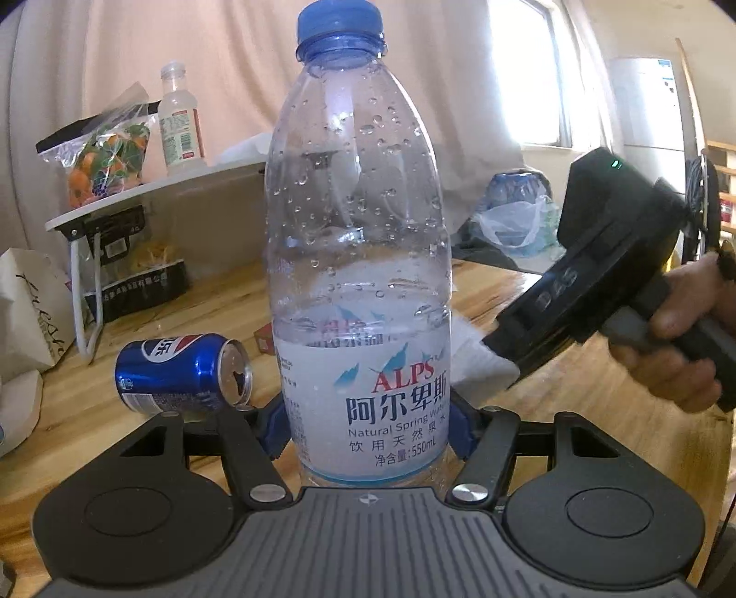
**Question:** hey which is further back, the spot at (474, 129) or the soda can at pixel (183, 375)
a: the soda can at pixel (183, 375) b: the spot at (474, 129)
**Answer:** b

**Question:** Along the viewing direction, how far away is the spot at (107, 287)?
a: 31.0 in b: 19.8 in
**Answer:** b

**Question:** I need the actual distance from the spot at (102, 234) to the soda can at pixel (183, 375), not the on-screen one.
a: 19.0 in b: 12.6 in
**Answer:** a

**Question:** Estimate depth: the spot at (151, 255).
a: 13.1 in b: 8.1 in c: 21.2 in
**Answer:** c

**Question:** the depth at the spot at (147, 136)?
a: 10.5 in b: 7.3 in c: 5.1 in d: 15.1 in
**Answer:** d

**Question:** How far apart, point to point, are the spot at (474, 129) and the spot at (107, 287)?
a: 11.6 in b: 21.8 in c: 41.2 in
**Answer:** c

